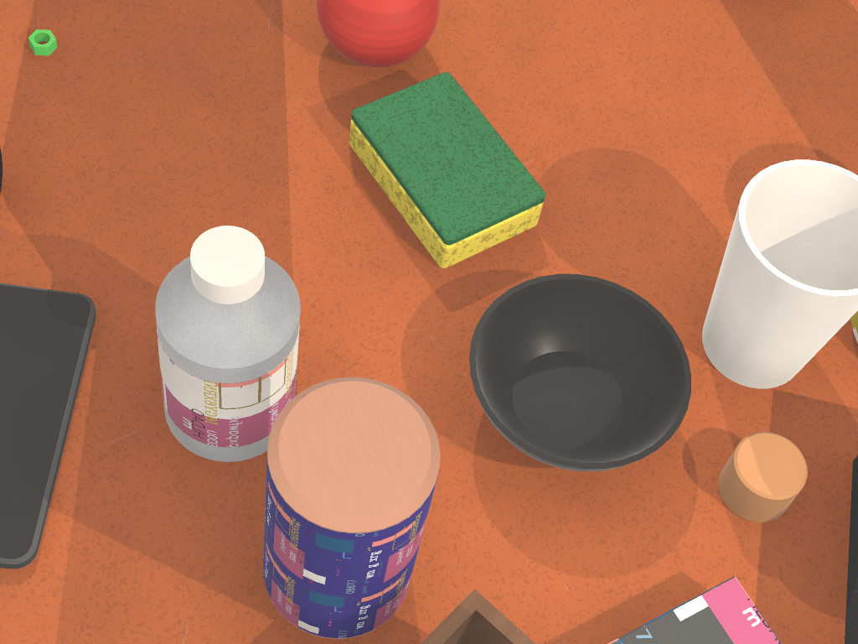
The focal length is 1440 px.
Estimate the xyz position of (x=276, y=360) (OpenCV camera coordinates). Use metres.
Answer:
(-0.065, 0.016, 0.610)

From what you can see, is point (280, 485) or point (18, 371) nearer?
point (280, 485)

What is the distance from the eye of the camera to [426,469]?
0.544 metres

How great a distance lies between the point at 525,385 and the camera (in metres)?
0.706

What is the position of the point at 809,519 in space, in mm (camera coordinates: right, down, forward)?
(182, 94, 689)

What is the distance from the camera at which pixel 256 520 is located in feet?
2.155

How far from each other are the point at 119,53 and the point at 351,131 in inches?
5.55

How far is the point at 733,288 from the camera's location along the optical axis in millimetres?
673

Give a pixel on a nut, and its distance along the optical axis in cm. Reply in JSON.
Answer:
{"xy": [40, 38], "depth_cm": 79.1}

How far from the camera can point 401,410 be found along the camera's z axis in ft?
1.824

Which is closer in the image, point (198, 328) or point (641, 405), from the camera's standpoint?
point (198, 328)

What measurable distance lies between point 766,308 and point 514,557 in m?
0.162

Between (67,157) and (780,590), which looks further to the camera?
(67,157)

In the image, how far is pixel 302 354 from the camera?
2.316 ft

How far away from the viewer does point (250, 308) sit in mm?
592

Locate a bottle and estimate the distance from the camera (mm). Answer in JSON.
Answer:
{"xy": [227, 345], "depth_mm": 594}

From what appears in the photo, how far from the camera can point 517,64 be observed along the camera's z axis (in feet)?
2.702

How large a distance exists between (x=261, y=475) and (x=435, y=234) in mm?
154

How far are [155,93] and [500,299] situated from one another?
23.3 centimetres
